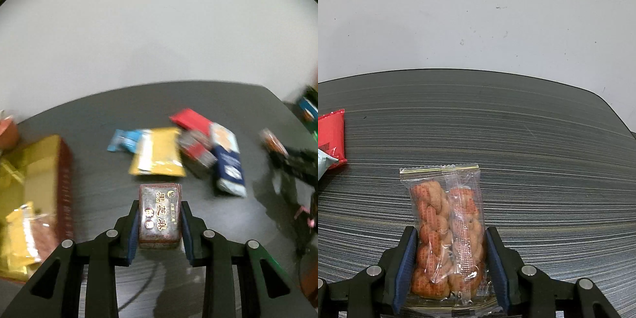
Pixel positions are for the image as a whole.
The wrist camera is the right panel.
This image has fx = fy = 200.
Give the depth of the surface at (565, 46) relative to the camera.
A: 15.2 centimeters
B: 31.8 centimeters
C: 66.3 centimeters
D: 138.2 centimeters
B: 31.8 centimeters
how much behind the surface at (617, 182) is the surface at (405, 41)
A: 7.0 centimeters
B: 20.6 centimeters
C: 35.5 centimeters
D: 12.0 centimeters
D: 12.0 centimeters
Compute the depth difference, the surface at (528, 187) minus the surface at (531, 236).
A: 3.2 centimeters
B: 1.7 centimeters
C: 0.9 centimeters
A: 3.2 centimeters
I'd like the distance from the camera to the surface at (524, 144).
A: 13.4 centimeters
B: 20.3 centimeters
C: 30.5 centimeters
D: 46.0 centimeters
B: 20.3 centimeters
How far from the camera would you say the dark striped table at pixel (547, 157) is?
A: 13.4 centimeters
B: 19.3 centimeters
B: 19.3 centimeters
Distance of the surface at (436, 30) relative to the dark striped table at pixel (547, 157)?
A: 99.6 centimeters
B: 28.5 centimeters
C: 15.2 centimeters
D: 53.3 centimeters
B: 28.5 centimeters
